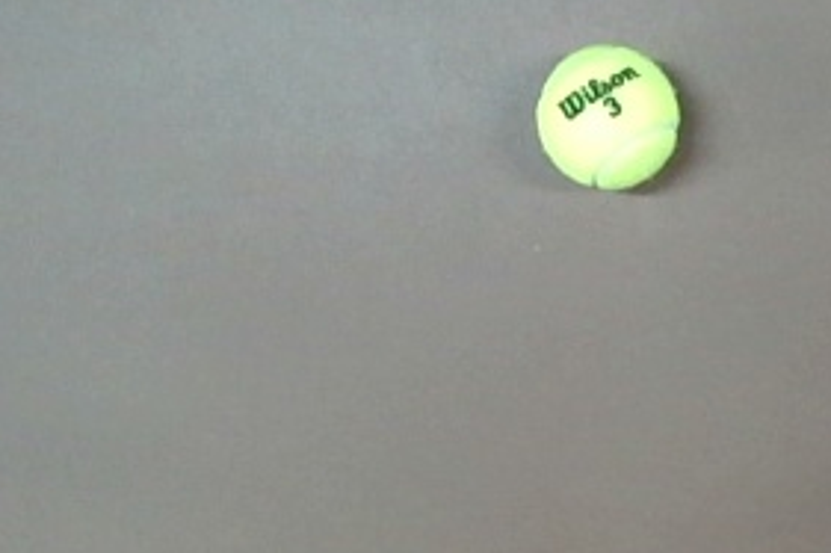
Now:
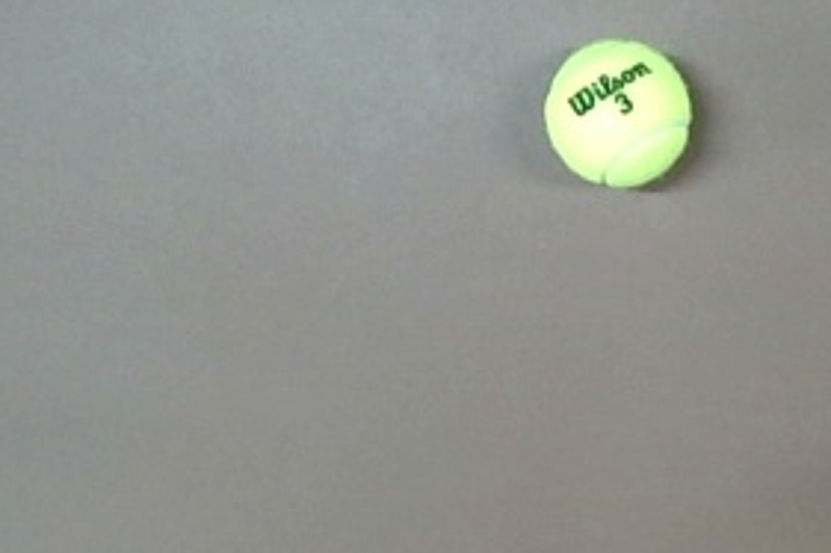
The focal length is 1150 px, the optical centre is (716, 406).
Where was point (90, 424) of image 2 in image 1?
[92, 429]
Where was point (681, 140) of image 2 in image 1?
[670, 143]
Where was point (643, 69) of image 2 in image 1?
[631, 73]
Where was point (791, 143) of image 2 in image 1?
[778, 145]
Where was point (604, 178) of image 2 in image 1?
[595, 181]
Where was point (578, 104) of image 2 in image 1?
[568, 108]
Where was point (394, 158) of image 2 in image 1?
[390, 164]
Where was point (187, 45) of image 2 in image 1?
[187, 56]
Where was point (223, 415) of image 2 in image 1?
[223, 419]
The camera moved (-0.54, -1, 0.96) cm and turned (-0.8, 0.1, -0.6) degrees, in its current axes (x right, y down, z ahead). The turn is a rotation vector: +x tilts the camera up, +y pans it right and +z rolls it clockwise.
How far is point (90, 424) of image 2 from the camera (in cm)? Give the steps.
In image 1: (92, 429)
Lens distortion: small
Corrected for the turn = (92, 429) rotated by (0.8, -0.1, 0.6) degrees = (89, 406)
Disparity in y = 406 - 424 = -18 px
Pixels from centre = 406 - 406 = 0 px
Depth = (focal length · move down - pixels from centre · move ahead) / disparity = (1150 · (-1) - 0 · 0.96) / (-18) = (-1150 - 0) / (-18) = -1150 / (-18) = 63.9 cm
